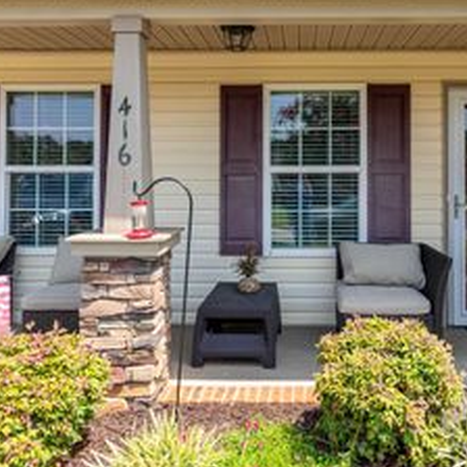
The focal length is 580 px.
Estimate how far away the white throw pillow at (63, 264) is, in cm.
476.6
